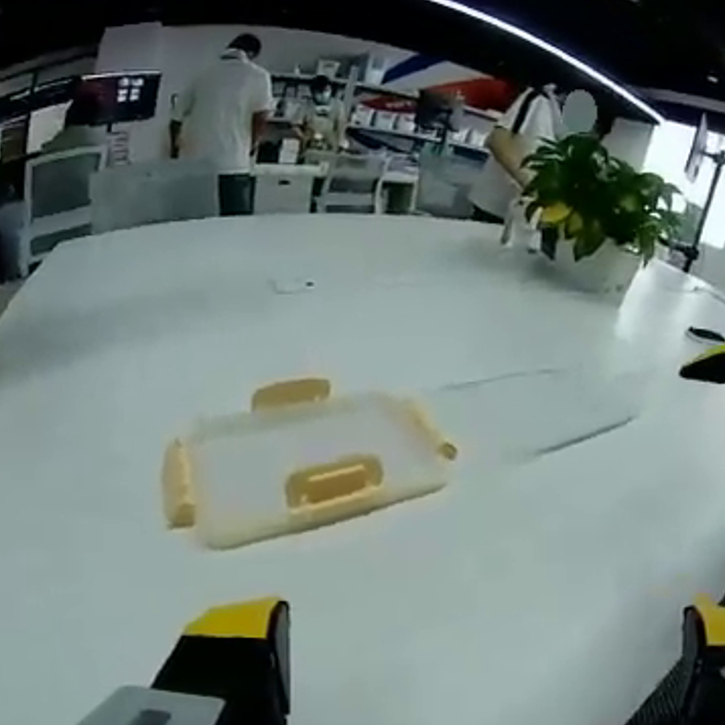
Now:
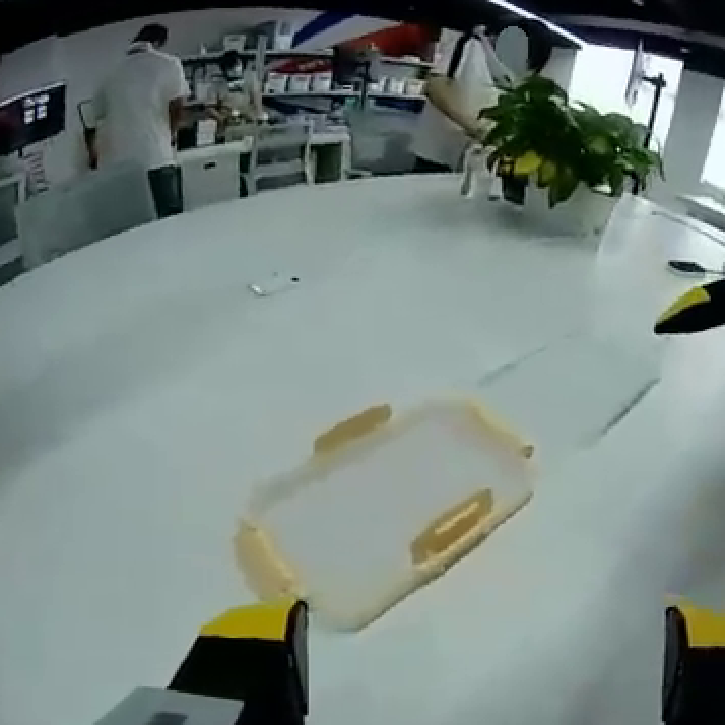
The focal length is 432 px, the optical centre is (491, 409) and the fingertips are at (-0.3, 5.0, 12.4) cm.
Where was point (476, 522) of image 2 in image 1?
[362, 487]
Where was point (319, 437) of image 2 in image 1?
[258, 391]
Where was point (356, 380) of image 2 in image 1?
[329, 367]
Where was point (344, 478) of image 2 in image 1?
[277, 435]
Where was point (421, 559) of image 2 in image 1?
[295, 504]
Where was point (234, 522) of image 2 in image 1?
[172, 444]
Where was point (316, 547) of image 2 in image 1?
[224, 478]
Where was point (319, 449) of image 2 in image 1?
[257, 403]
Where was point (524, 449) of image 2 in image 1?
[444, 447]
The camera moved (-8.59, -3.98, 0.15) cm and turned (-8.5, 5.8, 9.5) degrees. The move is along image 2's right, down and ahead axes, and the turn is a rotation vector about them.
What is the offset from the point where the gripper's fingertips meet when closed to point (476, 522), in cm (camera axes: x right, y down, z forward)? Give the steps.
In image 1: (362, 487)
Lens distortion: small
Corrected for the turn = (362, 487) rotated by (8.5, -5.8, -9.5) degrees = (326, 448)
Disparity in x = 326 - 476 = -150 px
Pixels from centre = 326 - 491 = -165 px
Depth = (focal length * move right - pixels from centre * move ahead) / disparity = (432 * (-8.59) - (-165) * 0.15) / (-150) = (-3710.88 - (-24.75)) / (-150) = -3686.13 / (-150) = 24.6 cm
Right of the camera: about -0.9 cm
Down from the camera: about 6.6 cm
From the fingertips = (right, down, depth) - fingertips = (-0.9, 6.6, 24.6) - (-0.3, 5.0, 12.4) = (-0.6, 1.6, 12.2) cm
Between the fingers? no
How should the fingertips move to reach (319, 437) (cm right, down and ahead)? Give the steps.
In image 1: (258, 391)
Lens distortion: too large to triangulate
Depth: about 24.9 cm
Right of the camera: about -10.5 cm
Down from the camera: about 1.7 cm
From the fingertips = (right, down, depth) - fingertips = (-10.5, 1.7, 24.9) - (-0.3, 5.0, 12.4) = (-10.2, -3.3, 12.5) cm
Between the fingers? no
